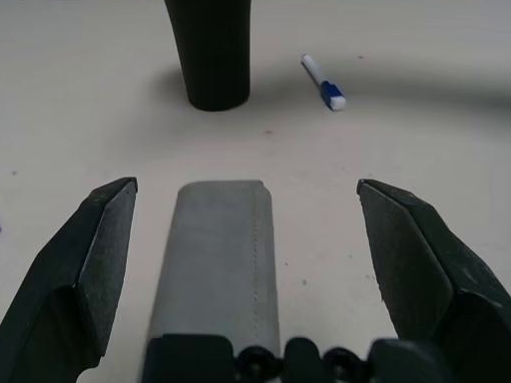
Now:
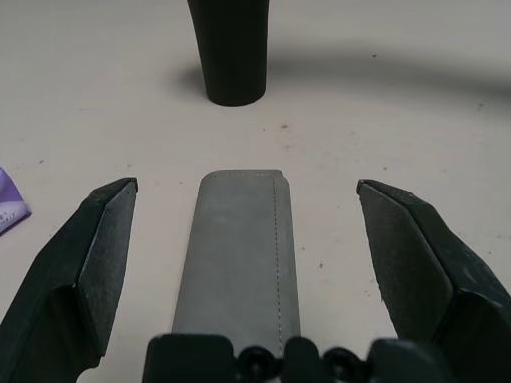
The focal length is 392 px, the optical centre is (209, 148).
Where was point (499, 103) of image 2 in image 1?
[486, 105]
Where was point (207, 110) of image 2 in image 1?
[187, 117]
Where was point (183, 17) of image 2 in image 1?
[166, 19]
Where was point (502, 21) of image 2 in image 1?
[488, 21]
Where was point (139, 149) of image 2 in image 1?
[116, 158]
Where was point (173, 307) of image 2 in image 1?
[146, 331]
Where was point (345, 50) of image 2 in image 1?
[331, 52]
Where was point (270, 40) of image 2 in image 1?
[253, 42]
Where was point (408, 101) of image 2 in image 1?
[394, 104]
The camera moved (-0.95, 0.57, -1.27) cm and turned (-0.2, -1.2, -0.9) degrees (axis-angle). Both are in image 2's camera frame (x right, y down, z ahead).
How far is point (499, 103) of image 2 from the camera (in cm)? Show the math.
In image 1: (486, 105)
Lens distortion: small
With the camera's turn undone = (486, 105) rotated by (0.2, 1.2, 0.9) degrees = (499, 107)
Shift in y = 107 - 103 = 4 px, too small to triangulate
Estimated depth: about 33.7 cm
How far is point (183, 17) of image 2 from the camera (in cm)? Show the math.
In image 1: (166, 19)
Lens distortion: small
With the camera's turn undone = (166, 19) rotated by (0.2, 1.2, 0.9) degrees = (176, 17)
Shift in x = 176 - 183 = -7 px, too small to triangulate
Estimated depth: about 63.7 cm
